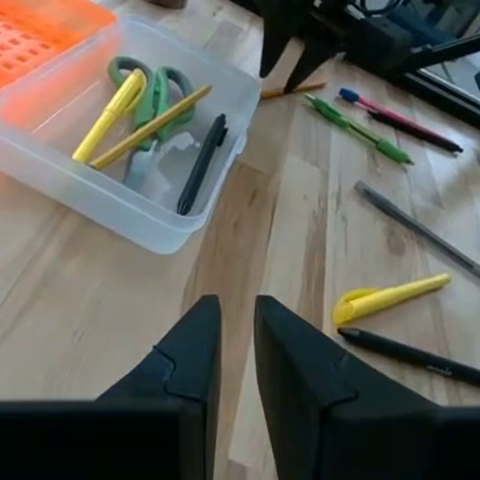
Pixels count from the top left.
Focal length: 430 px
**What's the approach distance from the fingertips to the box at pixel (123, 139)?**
~21.4 centimeters

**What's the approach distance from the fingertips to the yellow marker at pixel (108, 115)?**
~21.2 centimeters

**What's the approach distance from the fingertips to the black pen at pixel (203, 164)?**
~21.9 centimeters

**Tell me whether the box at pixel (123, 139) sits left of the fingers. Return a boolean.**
true

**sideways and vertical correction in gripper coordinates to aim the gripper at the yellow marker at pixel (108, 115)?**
7.6 centimeters to the left; 3.7 centimeters up

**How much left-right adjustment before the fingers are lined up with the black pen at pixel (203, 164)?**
1.1 centimeters to the left

